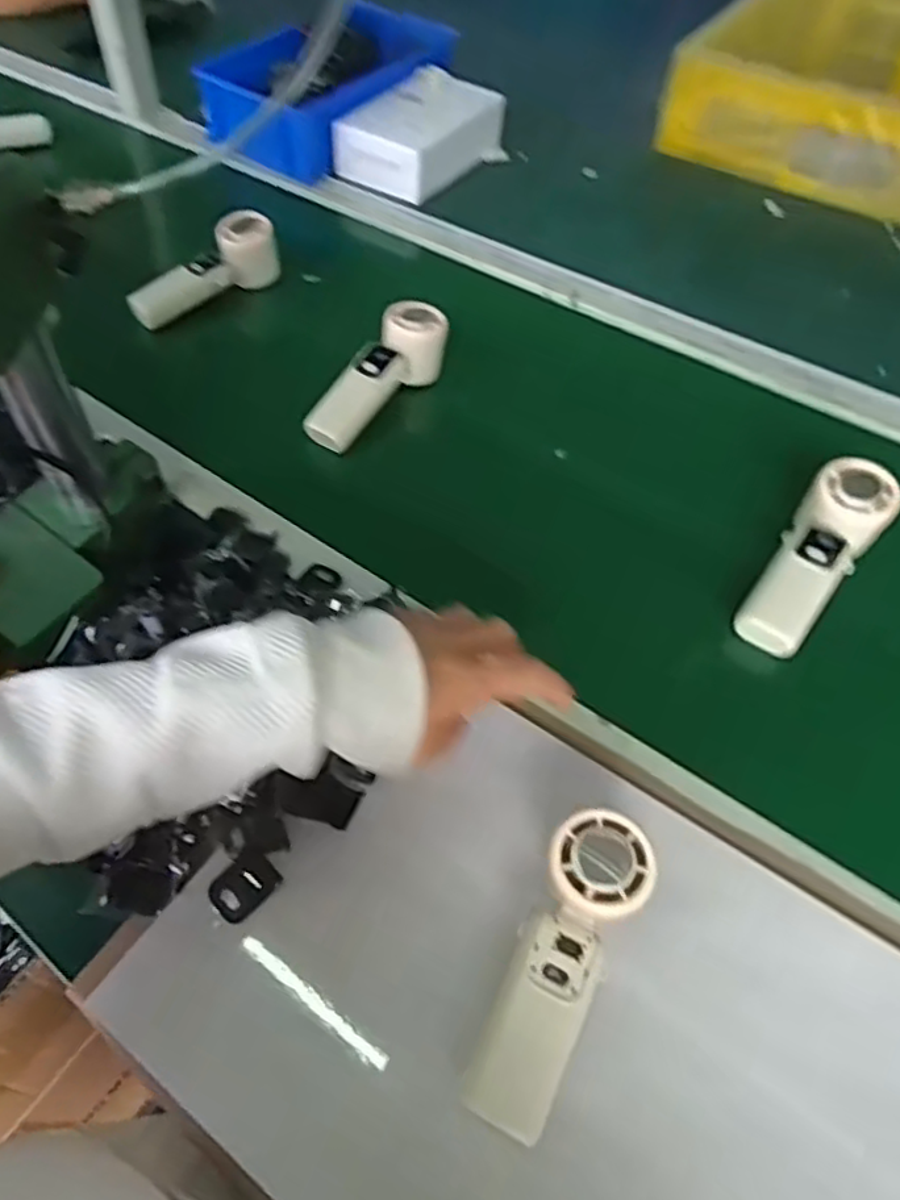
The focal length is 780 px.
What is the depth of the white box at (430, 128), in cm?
95.0
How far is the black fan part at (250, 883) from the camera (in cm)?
46.9
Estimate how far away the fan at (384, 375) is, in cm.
70.3
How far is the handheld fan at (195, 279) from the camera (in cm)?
80.2
